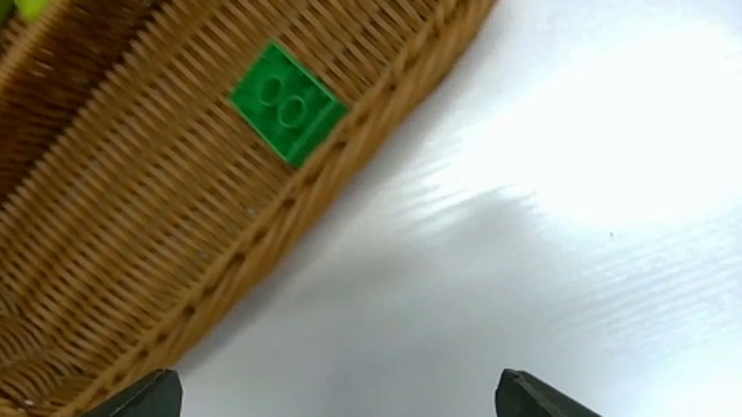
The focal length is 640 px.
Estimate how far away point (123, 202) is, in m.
0.303
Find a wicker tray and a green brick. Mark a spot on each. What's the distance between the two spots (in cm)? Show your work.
Wicker tray: at (55, 234), depth ~ 31.4 cm
Green brick: at (284, 102), depth ~ 25.5 cm
Gap in the image plane ~ 12.9 cm
Depth gap = 31.4 - 25.5 = 5.9 cm
Straight-line distance = sqrt(gap in the image plane**2 + depth gap**2) = sqrt(12.9**2 + 5.9**2) = 14.2 cm
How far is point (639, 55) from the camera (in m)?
0.253
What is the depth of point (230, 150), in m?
0.287
